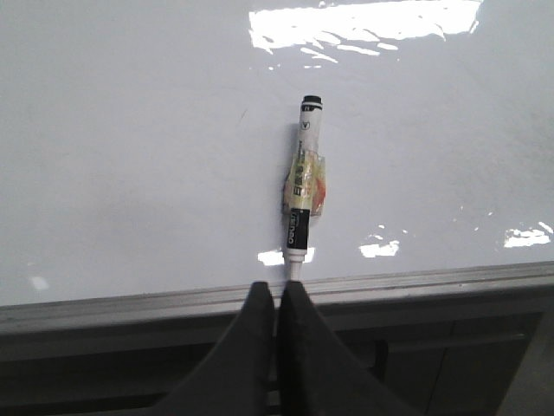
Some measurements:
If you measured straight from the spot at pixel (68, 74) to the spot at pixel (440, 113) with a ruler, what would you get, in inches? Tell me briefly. It's about 11.0 in.
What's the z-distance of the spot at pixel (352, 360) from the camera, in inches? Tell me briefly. It's about 3.1 in away.
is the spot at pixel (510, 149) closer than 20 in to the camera yep
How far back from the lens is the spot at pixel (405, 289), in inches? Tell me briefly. Maybe 12.3 in.
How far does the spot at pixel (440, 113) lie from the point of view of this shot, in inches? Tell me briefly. About 13.2 in.
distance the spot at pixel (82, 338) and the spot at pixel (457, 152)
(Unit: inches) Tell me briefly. 12.3 in
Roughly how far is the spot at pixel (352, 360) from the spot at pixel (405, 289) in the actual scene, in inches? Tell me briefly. The distance is about 9.9 in.
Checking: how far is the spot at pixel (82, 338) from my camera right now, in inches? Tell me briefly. 12.3 in.
